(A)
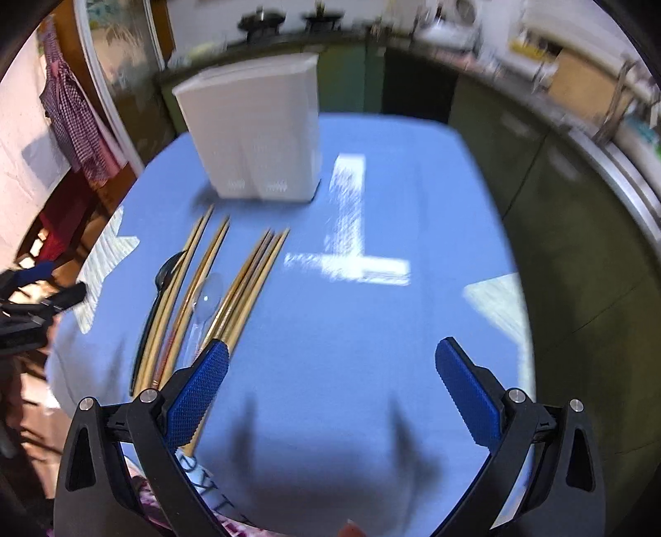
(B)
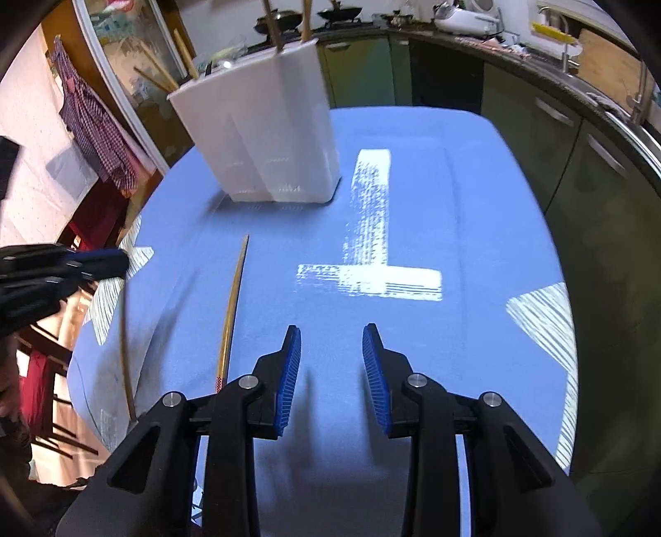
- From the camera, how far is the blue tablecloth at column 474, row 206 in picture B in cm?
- 22.1 centimetres
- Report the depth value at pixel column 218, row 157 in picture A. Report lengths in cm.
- 24.6 centimetres
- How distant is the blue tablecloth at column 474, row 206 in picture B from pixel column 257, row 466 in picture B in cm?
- 29.7 centimetres
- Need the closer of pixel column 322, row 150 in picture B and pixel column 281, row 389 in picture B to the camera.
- pixel column 281, row 389 in picture B
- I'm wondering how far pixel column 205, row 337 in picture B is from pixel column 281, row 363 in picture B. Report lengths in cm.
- 14.6 centimetres
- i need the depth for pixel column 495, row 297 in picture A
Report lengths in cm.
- 20.8 centimetres
